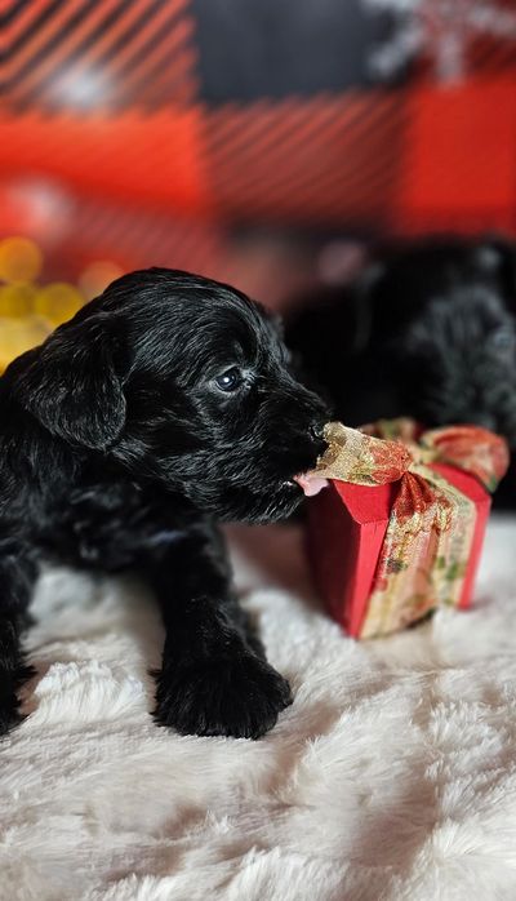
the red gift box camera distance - 0.385 meters.
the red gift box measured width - 0.047 meters.
